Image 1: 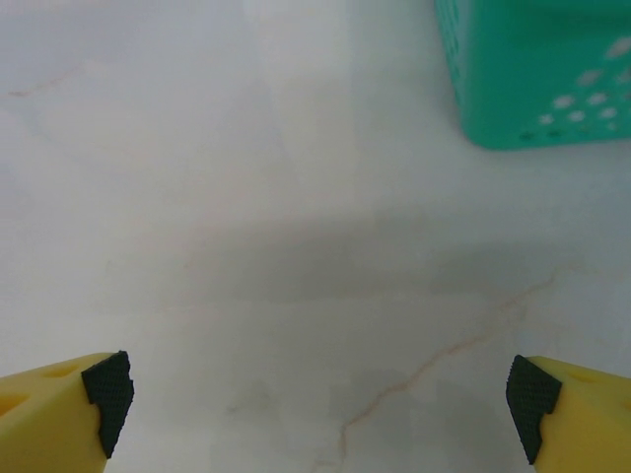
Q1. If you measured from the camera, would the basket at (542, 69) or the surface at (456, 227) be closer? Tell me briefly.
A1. Should be the basket at (542, 69).

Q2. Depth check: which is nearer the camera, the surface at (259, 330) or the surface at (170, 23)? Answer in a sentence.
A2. The surface at (259, 330) is the nearer one.

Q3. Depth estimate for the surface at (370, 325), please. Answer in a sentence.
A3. The depth is 15 cm.

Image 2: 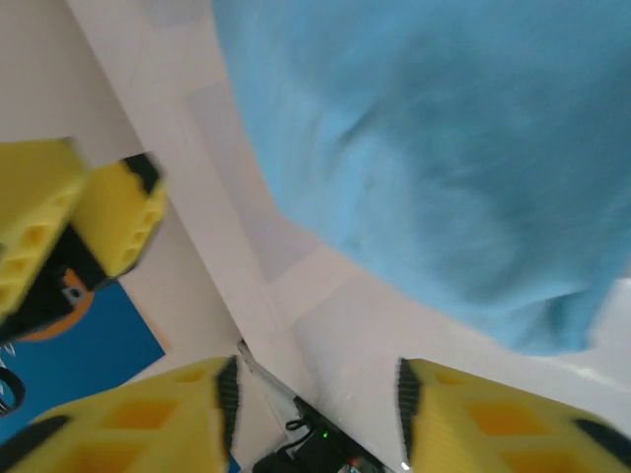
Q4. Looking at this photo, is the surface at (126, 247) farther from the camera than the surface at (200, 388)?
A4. yes

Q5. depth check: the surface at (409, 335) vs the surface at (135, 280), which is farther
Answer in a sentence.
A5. The surface at (135, 280) is farther.

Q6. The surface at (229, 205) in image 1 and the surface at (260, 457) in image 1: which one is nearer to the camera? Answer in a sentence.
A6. The nearer one is the surface at (260, 457) in image 1.

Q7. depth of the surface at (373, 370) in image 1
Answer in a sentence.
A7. Its depth is about 14 cm.

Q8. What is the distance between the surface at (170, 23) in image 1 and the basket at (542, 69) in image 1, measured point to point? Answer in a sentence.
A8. They're about 21 cm apart.

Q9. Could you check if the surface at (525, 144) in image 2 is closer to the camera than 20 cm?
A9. yes

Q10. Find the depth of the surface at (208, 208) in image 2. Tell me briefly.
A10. Around 50 cm.

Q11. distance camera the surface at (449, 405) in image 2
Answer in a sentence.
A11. The camera is 7 cm from the surface at (449, 405) in image 2.

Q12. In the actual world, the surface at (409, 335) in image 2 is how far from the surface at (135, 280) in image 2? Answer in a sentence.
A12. My estimate is 54 cm.

